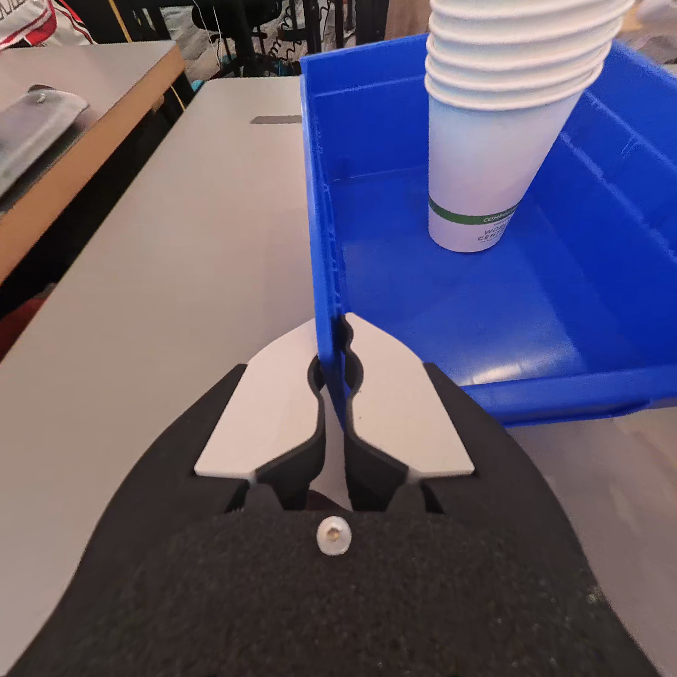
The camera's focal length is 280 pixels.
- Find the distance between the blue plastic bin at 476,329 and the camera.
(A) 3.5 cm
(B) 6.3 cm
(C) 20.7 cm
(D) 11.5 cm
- C
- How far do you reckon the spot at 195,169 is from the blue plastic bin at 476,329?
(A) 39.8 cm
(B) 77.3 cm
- A
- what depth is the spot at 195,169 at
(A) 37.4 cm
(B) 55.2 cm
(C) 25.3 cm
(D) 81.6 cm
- A
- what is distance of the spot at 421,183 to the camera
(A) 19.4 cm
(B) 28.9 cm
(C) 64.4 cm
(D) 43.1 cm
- B
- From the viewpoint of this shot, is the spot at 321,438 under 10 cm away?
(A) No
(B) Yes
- B
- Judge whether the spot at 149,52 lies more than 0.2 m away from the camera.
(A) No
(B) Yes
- B
